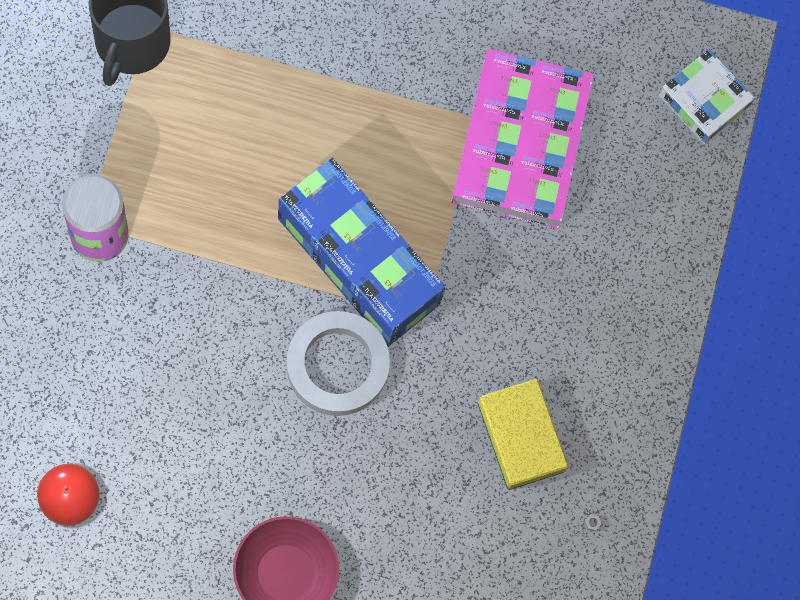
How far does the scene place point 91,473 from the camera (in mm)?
2389

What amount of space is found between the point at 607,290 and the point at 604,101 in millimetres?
231

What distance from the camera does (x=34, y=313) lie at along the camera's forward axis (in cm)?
246.9

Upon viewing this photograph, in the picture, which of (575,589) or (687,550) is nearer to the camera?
(575,589)

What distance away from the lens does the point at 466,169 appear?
99.19 inches

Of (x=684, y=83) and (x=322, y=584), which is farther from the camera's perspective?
(x=684, y=83)

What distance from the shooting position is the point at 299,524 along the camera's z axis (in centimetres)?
240.0

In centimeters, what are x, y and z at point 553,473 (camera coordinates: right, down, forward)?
(17.1, 19.3, 244.0)

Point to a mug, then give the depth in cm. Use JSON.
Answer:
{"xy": [130, 35], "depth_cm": 255.9}

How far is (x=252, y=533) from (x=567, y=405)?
1.269 feet

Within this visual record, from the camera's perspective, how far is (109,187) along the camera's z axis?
7.825 ft

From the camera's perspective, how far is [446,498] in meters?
2.445

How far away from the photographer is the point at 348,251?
7.977 feet

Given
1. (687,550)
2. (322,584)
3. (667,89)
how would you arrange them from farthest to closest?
(687,550)
(667,89)
(322,584)

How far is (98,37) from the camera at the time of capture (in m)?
2.486

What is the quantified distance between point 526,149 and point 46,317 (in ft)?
1.905

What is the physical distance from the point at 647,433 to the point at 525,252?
0.251m

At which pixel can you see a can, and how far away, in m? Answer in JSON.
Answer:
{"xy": [95, 217], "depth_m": 2.375}

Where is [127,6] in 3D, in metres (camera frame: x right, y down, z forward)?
(-0.319, -0.344, 2.569)
